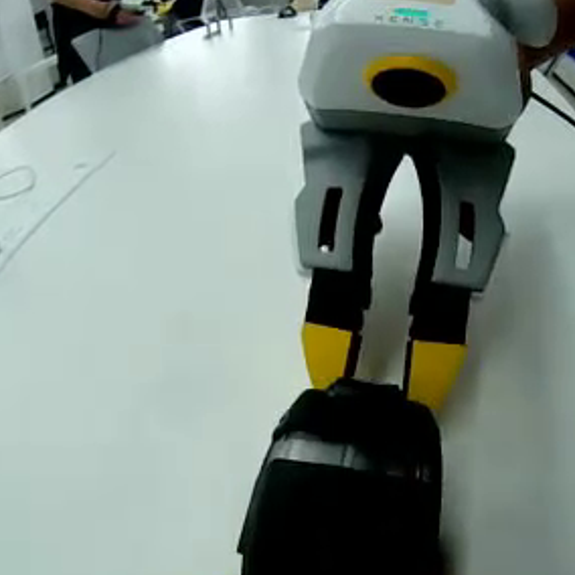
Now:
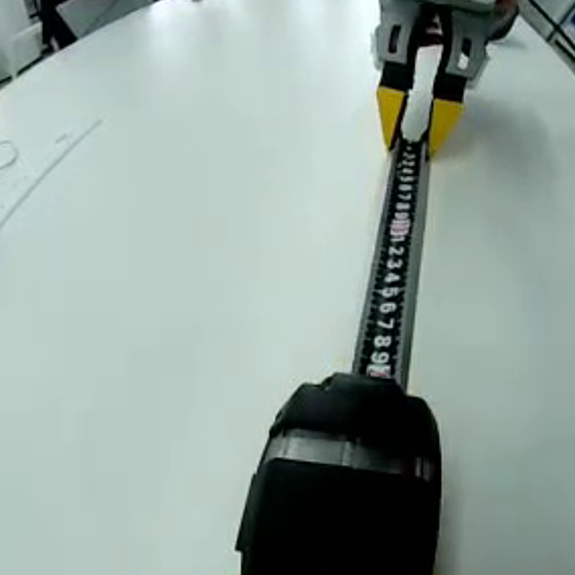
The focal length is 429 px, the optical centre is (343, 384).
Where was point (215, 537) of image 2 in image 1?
[217, 544]
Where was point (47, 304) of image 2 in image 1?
[61, 322]
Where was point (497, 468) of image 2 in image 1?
[498, 478]
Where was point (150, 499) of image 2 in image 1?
[156, 506]
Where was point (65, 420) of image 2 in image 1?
[75, 430]
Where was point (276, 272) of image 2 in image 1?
[283, 295]
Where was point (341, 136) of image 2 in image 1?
hidden
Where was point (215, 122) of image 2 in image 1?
[225, 156]
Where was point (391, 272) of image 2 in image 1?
moved
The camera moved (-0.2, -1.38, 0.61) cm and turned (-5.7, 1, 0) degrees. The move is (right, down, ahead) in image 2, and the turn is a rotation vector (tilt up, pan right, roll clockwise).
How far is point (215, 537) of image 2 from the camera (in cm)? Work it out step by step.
Match in image 1: (217, 544)
Lens distortion: too large to triangulate
Estimated depth ≈ 16.8 cm
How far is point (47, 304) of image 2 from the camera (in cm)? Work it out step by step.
Match in image 1: (61, 322)
Lens distortion: too large to triangulate
Estimated depth ≈ 23.1 cm
